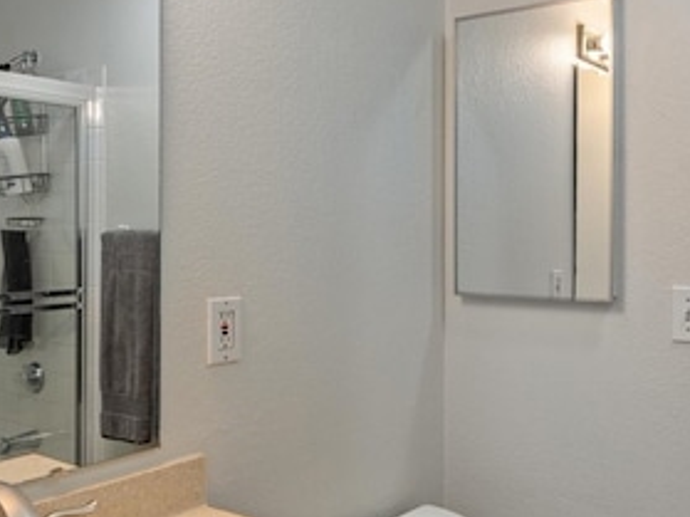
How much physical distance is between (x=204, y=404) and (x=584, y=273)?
0.81 meters

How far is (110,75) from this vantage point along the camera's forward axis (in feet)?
4.31

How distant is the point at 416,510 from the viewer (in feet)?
5.80

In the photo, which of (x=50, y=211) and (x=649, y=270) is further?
(x=649, y=270)

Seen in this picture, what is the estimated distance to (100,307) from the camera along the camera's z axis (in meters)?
1.32

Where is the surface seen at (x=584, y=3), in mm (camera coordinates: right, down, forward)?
(521, -555, 1577)

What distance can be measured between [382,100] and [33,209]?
0.77 metres

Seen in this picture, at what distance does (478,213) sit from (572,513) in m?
0.72

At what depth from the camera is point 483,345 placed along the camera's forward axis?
182 centimetres

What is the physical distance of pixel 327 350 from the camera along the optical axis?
1619mm

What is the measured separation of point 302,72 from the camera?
1.55 metres

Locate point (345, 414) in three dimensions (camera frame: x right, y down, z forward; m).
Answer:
(0.01, 0.33, 1.66)

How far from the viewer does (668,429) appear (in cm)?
150

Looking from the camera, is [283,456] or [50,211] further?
[283,456]

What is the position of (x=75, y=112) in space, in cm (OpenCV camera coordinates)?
(-40, -23, 129)

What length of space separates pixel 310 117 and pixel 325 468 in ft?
2.35

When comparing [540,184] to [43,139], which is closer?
[43,139]

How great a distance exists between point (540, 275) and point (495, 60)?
516 mm

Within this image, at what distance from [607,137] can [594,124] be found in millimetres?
41

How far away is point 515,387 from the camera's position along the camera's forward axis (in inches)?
69.2

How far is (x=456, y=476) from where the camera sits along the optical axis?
189 centimetres
